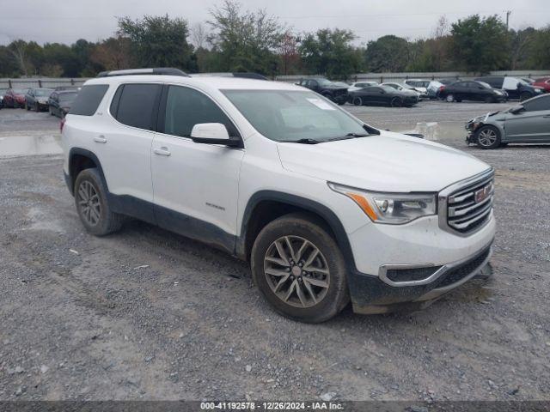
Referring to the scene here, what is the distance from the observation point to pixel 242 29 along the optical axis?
4622cm

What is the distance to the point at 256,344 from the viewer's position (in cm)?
335

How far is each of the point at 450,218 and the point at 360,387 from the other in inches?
50.6

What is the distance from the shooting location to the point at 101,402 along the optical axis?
2.77 m

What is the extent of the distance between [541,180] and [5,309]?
26.8 ft

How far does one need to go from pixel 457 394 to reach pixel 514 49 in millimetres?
65361

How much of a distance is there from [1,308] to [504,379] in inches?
153

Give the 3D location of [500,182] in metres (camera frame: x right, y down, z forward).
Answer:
(3.91, -0.41, 8.04)

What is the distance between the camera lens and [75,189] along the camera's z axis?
5852mm

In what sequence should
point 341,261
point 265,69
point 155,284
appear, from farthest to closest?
point 265,69 > point 155,284 > point 341,261

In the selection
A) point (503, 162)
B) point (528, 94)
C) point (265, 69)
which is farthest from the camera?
point (265, 69)

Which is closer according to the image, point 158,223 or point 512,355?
point 512,355

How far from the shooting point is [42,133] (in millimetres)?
16938

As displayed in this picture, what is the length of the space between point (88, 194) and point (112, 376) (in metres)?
3.19

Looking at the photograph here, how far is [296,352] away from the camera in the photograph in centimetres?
325

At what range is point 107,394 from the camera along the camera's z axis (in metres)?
2.84

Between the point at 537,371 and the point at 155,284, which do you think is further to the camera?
the point at 155,284

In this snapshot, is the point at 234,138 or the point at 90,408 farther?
the point at 234,138

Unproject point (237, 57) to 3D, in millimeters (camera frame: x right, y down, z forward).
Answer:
(-3595, -14337, 44625)

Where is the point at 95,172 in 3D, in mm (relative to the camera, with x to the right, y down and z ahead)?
(-2104, -388, 5449)

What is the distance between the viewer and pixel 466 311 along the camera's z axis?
3766mm

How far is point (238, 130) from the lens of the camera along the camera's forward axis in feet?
12.8

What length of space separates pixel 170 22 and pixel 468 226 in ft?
155
